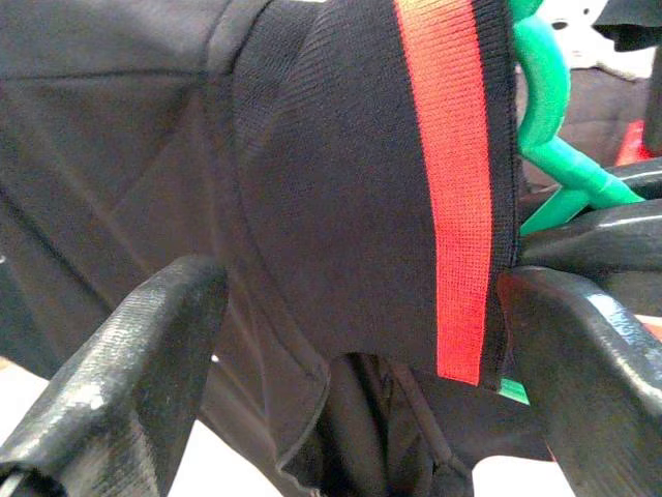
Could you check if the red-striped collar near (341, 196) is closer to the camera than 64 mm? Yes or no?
no
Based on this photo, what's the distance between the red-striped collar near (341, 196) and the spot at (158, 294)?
Approximately 5 cm.
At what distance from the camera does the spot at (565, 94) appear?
9 cm.
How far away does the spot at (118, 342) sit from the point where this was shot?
The depth is 6 cm.
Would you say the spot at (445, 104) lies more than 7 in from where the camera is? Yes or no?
no
